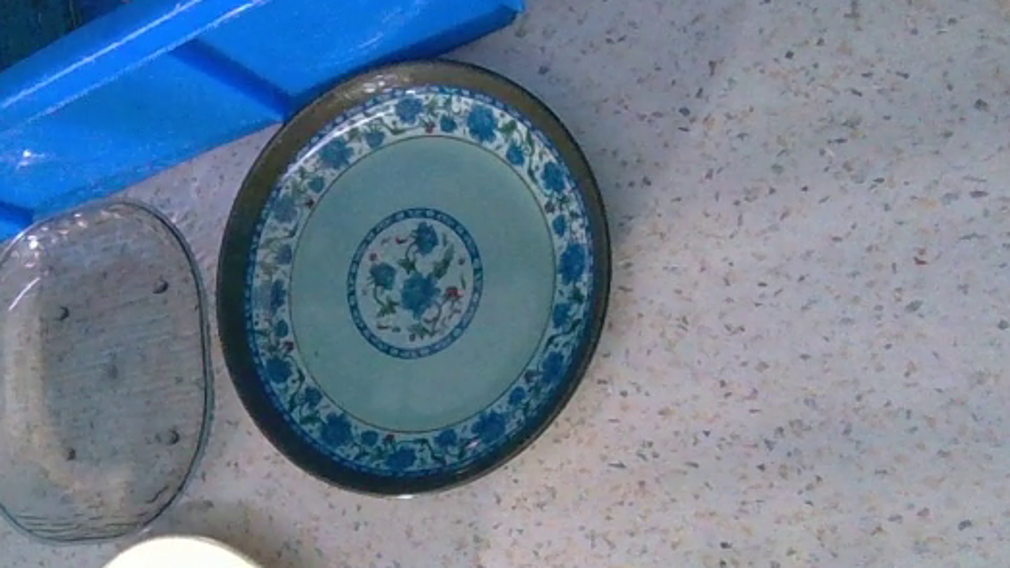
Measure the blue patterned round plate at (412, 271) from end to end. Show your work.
Real size ≈ 14.7 cm
Opposite edges: (414, 64), (414, 491)
Size in the image = 491 - 64 = 427 px
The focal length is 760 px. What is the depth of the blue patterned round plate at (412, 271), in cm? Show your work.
Depth = focal length * real size / size in the image = 760 * 14.7 / 427 = 26.2 cm
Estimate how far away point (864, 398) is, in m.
0.210
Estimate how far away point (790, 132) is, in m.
0.224
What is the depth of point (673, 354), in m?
0.234
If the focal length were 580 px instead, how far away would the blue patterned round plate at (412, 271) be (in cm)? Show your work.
Depth = focal length * real size / size in the image = 580 * 14.7 / 427 = 20.0 cm
